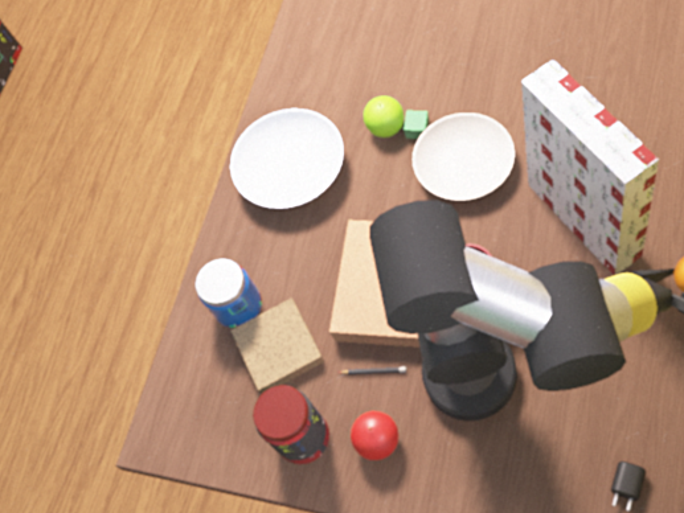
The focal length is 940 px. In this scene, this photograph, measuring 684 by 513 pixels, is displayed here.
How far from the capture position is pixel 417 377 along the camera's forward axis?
1400 millimetres

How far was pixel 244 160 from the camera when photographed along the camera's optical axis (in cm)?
160.9

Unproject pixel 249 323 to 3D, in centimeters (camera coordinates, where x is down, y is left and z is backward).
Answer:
(10.4, 14.3, -147.2)

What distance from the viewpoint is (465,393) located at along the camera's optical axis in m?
1.329

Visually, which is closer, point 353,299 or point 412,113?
point 353,299

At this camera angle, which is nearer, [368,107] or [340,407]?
[340,407]

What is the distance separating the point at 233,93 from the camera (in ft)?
9.098

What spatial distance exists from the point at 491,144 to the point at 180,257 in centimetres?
124.2

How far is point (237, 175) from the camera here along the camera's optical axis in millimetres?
1586

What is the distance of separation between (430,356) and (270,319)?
371 millimetres

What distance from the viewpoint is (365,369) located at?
141.5cm

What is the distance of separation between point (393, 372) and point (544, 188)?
0.366 meters

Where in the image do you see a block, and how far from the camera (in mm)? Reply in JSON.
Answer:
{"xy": [416, 123], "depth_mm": 1567}

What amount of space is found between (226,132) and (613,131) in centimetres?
167.5

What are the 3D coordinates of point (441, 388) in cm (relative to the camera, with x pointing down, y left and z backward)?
(18.9, -14.2, -134.9)

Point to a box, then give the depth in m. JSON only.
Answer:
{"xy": [588, 167], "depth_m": 1.235}

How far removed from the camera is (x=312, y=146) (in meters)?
1.615

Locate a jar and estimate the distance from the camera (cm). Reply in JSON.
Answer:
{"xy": [291, 425], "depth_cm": 126.9}

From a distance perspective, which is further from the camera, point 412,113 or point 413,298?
point 412,113

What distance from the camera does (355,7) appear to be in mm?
1739
